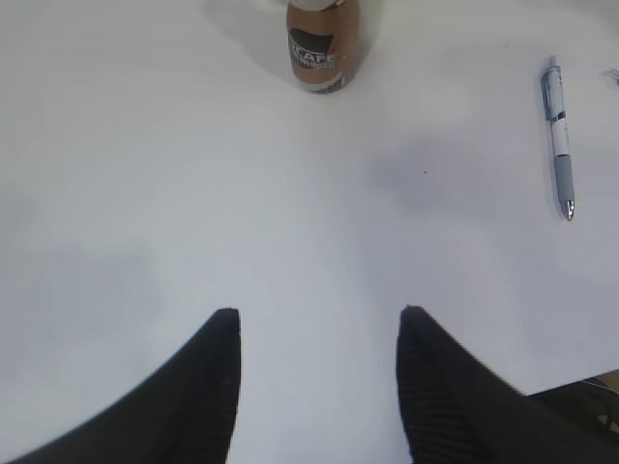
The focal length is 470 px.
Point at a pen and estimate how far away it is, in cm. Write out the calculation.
Location: (551, 81)
Edge pixels: (549, 62), (569, 220)
Span in the image = √((569 - 549)² + (220 - 62)²) = 159 px
Real span ≈ 14.5 cm
Depth = focal length · real span / span in the image = 470 · 14.5 / 159 = 42.9 cm
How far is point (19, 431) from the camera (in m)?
0.374
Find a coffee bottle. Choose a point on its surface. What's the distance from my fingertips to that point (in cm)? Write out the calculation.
Where the fingertips would meet: at (319, 341), depth ≈ 12.0 cm
Coffee bottle: at (323, 26), depth ≈ 34.0 cm
Ahead = object depth - fingertip depth = 34.0 - 12.0 = 22.0 cm
Right of the fingertips ≈ 0.7 cm
Down from the fingertips ≈ -16.7 cm
Distance = √(ahead² + right² + down²) = √(22.0² + 0.7² + (-16.7)²) = 27.6 cm
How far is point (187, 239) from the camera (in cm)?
40.4
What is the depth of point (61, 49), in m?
0.449
